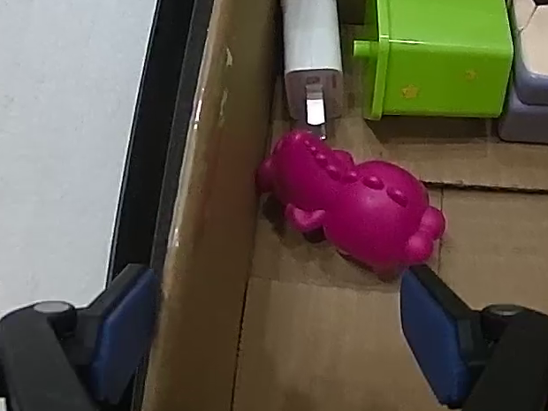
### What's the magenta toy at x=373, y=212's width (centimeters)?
~3.1 cm

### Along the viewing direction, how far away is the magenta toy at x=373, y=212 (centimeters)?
~21.7 cm

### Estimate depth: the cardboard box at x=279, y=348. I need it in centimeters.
~22.9 cm

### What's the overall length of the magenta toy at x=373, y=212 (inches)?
~2.6 in

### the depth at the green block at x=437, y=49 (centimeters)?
~22.0 cm

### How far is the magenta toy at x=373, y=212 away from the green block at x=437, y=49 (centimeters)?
~6.0 cm

